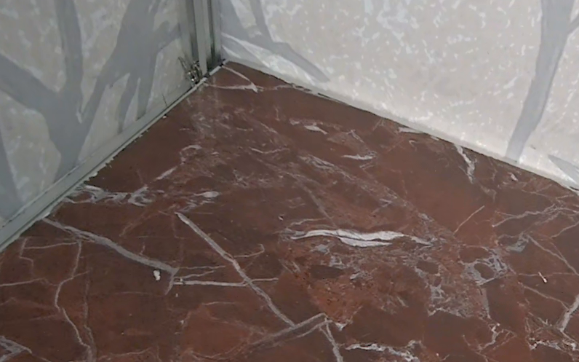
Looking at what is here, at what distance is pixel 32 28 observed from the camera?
0.491 meters

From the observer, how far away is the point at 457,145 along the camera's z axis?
55.1cm

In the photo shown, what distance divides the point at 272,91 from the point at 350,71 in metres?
0.096

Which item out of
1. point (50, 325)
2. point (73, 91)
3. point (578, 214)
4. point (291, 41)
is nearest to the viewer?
point (50, 325)

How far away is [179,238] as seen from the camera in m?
0.434

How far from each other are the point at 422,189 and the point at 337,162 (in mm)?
90

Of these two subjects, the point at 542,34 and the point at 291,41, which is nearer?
the point at 542,34

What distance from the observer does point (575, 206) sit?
1.592 ft

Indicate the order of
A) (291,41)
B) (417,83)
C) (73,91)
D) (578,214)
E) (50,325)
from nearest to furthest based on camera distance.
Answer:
(50,325) → (578,214) → (73,91) → (417,83) → (291,41)

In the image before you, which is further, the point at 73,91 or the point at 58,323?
the point at 73,91

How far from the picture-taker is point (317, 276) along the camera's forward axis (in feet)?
1.336

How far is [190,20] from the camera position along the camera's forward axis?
25.19 inches

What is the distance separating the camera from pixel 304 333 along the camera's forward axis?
367 millimetres

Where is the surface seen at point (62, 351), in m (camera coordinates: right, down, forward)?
(-0.136, 0.104, 0.359)

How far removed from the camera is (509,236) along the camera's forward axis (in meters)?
0.448

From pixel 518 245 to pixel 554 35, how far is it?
0.215m

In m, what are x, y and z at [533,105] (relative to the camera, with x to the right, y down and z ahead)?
(0.278, -0.086, 0.530)

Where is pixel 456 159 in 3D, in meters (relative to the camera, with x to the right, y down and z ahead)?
(0.185, -0.025, 0.533)

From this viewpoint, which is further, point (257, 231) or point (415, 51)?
point (415, 51)

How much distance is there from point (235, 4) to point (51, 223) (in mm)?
318

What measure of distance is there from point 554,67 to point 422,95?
156 mm

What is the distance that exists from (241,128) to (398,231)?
0.628 feet

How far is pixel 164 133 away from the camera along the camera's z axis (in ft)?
1.738
